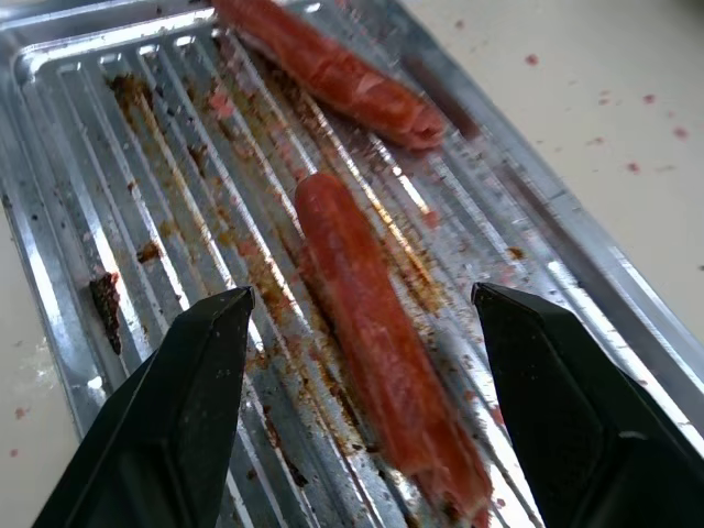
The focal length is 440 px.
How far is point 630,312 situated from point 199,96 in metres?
0.139

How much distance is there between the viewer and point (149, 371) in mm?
66

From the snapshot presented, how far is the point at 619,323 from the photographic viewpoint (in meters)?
0.115

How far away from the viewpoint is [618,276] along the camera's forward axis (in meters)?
0.120

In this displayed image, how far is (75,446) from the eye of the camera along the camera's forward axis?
9.3 centimetres

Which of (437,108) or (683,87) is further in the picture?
(683,87)

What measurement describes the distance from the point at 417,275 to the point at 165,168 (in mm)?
76

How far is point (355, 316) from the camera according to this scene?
10.3 cm

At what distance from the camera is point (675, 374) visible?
0.110m

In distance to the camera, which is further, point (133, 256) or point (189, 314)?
point (133, 256)

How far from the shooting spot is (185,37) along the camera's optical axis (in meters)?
0.142

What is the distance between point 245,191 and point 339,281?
0.039 meters

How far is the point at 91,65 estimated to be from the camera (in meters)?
0.133

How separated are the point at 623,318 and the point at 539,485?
0.059 meters

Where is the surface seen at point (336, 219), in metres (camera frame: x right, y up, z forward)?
(-0.003, 0.011, 0.111)

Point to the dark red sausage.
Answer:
(380, 351)

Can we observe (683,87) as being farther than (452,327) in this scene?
Yes

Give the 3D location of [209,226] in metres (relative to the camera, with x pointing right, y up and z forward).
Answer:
(-0.037, 0.010, 0.118)
